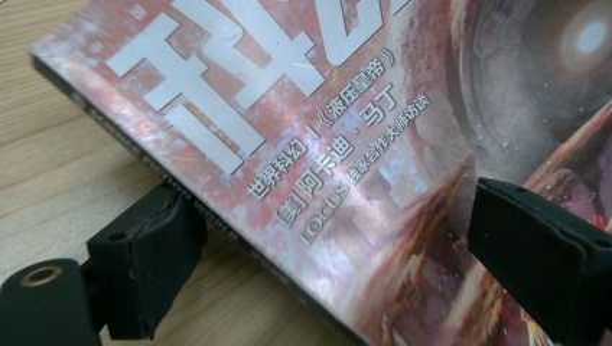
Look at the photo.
Distance of the surface at (220, 29) from the lens? Measure in millimeters. Reply in plain English. Roughly 79 mm from the viewpoint.
Depth reading at the surface at (350, 74)? Measure in millimeters. Reply in plain English. Looks like 84 mm.
At what distance from the camera does the surface at (13, 221) appear? Measure in millimeters. Reply in plain English. 91 mm or so.
What depth would a depth sensor at the camera report for the surface at (426, 289)? Measure in millimeters. Reply in plain English. 88 mm from the camera.
